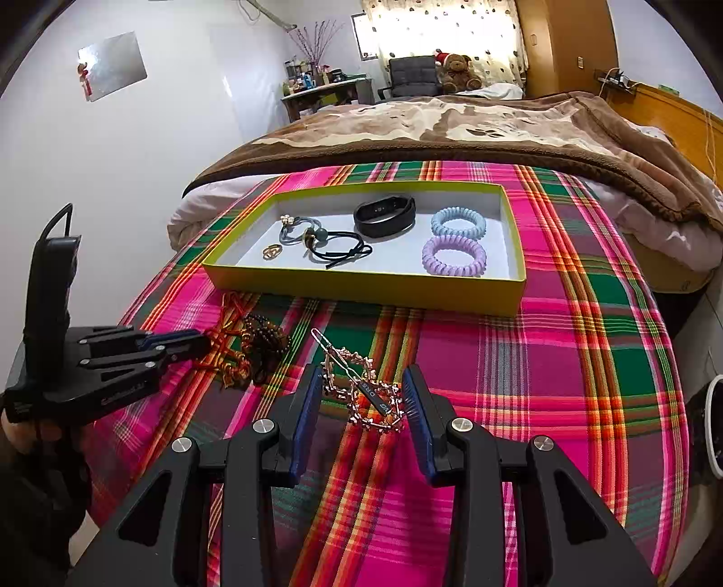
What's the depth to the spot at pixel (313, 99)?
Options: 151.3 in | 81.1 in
81.1 in

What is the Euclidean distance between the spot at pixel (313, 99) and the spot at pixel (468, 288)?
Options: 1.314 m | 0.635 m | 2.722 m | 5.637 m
2.722 m

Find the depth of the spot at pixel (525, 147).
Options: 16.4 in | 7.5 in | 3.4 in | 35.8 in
16.4 in

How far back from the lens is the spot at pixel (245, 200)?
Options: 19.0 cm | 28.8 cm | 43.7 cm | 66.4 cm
43.7 cm

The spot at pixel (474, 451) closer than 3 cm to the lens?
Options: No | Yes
No

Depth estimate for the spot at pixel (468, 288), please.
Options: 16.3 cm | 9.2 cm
16.3 cm

